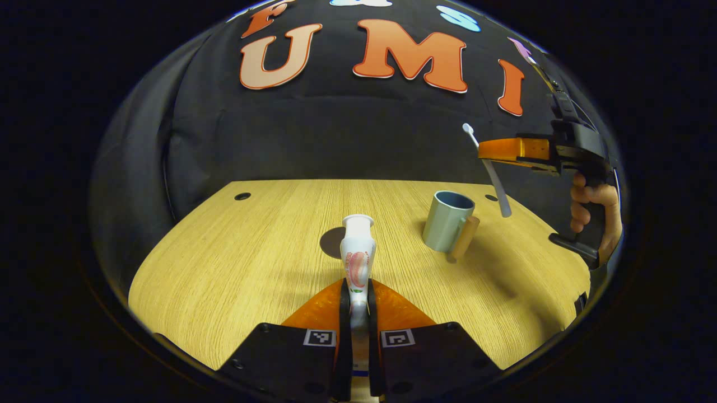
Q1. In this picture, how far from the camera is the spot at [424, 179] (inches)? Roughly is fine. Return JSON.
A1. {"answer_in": 27}

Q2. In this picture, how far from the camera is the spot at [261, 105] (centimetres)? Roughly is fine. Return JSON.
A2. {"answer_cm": 46}

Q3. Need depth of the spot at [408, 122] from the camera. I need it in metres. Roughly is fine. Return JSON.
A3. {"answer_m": 0.53}

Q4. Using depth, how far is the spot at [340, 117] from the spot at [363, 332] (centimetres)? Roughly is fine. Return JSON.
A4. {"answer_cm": 60}

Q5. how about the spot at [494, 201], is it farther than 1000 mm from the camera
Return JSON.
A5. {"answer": false}

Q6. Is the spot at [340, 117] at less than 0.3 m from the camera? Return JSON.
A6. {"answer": false}

